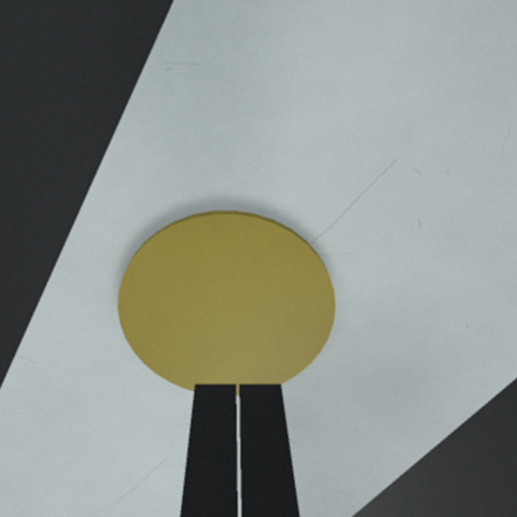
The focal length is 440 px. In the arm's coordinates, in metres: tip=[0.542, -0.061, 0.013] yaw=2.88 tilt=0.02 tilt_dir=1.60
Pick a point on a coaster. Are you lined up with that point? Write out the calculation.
Coaster: at (226, 301)
Going straight down, the gripper lands at: (235, 309)
Gap right in the picture ≈ -0.003 m
Gap up in the picture ≈ 0.004 m
Picture right, in the arm's axes = (cos(yaw), sin(yaw)) = (cos(2.88), sin(2.88)) = (-0.966, 0.259)
Picture up, in the arm's axes = (-sin(yaw), cos(yaw)) = (-0.259, -0.966)
Move = gap right × picture right + gap up × picture up = -0.003 × (-0.966, 0.259) + 0.004 × (-0.259, -0.966) = (0.002, -0.005) m
New position = tip + move = (0.542, -0.061) + (0.002, -0.005) = (0.544, -0.066) m
Distance to move = √(0.002² + (-0.005)²) = 0.005 m
Lined up (within 0.02 m)? 0.005 < 0.02, so yes
